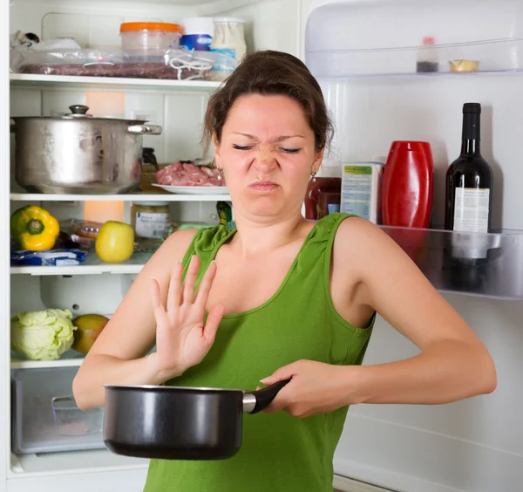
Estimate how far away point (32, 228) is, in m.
2.160
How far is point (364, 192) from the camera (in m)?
1.793
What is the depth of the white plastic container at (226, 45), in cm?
226.2
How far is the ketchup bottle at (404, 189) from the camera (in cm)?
169.9
